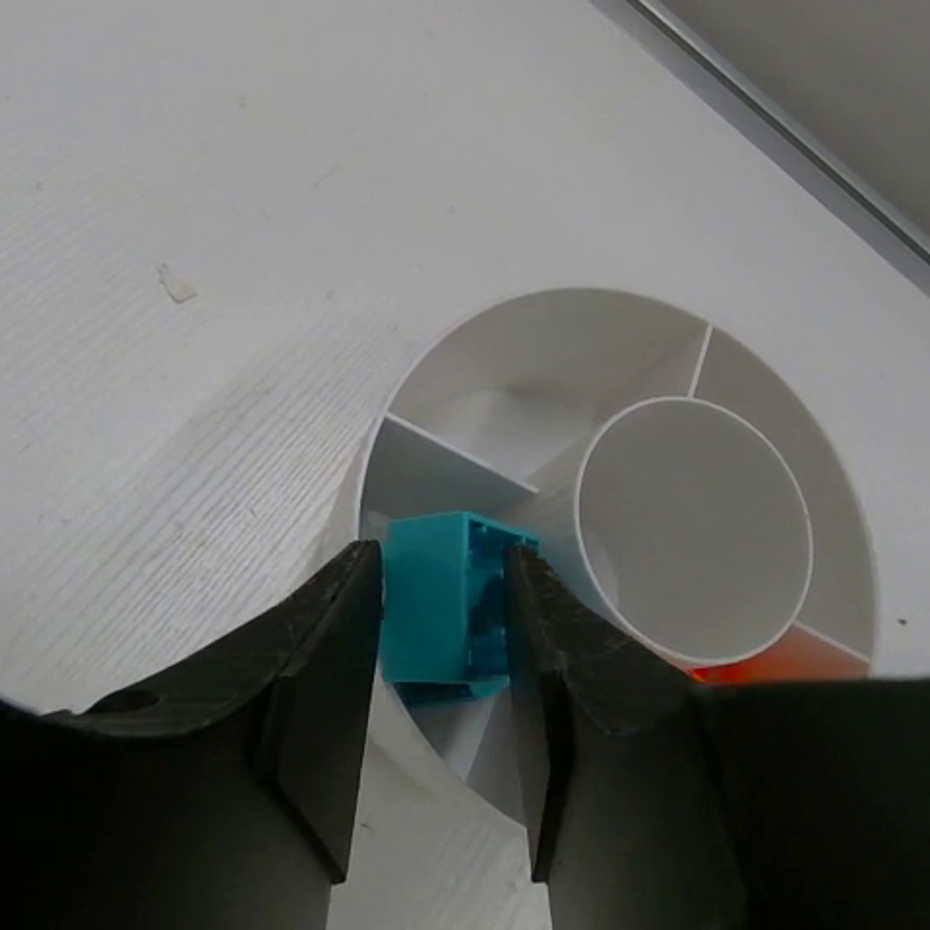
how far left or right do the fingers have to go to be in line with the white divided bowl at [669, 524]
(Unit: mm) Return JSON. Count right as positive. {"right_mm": 62}
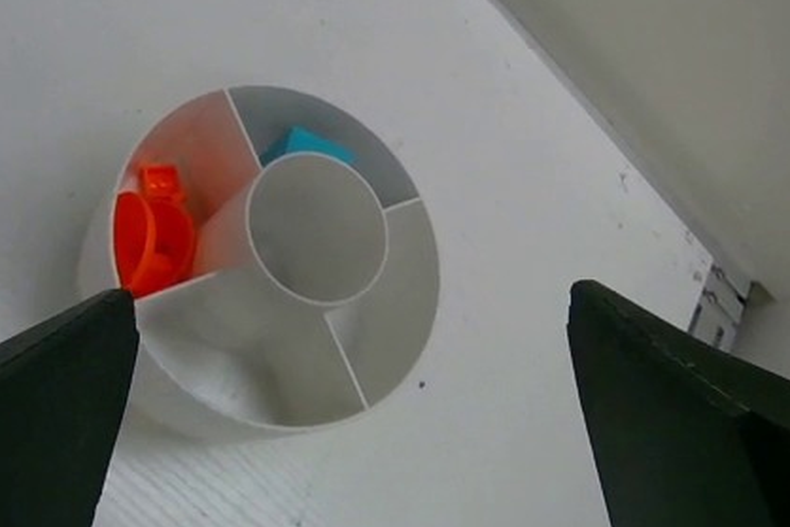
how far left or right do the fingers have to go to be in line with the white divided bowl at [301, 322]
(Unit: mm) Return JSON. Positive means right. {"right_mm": -25}
